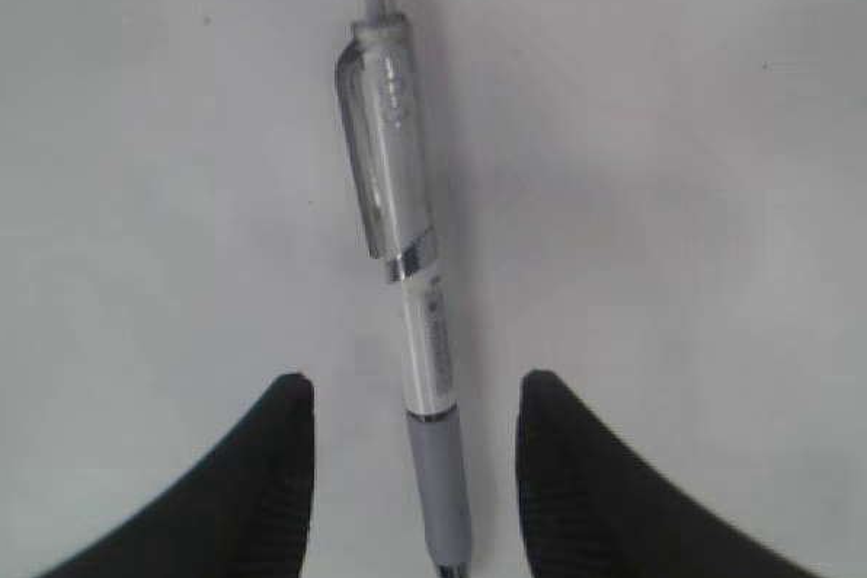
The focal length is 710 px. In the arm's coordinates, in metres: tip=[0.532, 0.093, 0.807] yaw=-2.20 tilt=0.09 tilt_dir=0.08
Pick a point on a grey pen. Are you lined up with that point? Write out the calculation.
Grey pen: pixel (377, 76)
Going straight down, the gripper lands at: (423, 336)
Error right in the picture ≈ -0.010 m
Error up in the picture ≈ 0.055 m
Picture right, in the arm's axes = (cos(yaw), sin(yaw)) = (cos(-2.20), sin(-2.20)) = (-0.589, -0.808)
Picture up, in the arm's axes = (-sin(yaw), cos(yaw)) = (0.808, -0.589)
Move = error right × picture right + error up × picture up = -0.010 × (-0.589, -0.808) + 0.055 × (0.808, -0.589) = (0.050, -0.024) m
Goal = tip + move = (0.532, 0.093) + (0.050, -0.024) = (0.582, 0.069) m
Length of the move = √(0.050² + (-0.024)²) = 0.055 m
Lined up (within 0.02 m)? 0.055 ≥ 0.02, so no
